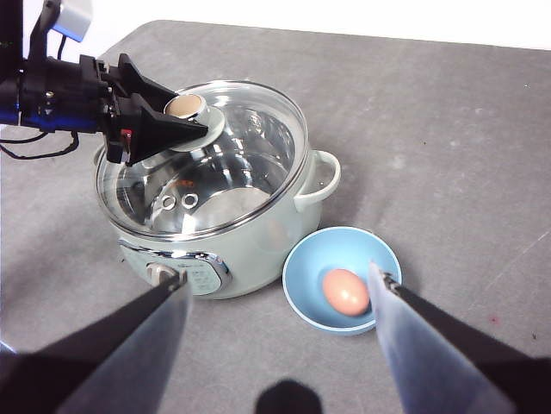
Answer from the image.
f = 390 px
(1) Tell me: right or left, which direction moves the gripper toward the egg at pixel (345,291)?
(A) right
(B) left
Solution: (A) right
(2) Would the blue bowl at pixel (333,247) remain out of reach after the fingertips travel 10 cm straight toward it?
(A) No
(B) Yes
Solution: (B) Yes
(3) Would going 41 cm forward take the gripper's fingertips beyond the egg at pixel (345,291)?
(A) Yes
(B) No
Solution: (A) Yes
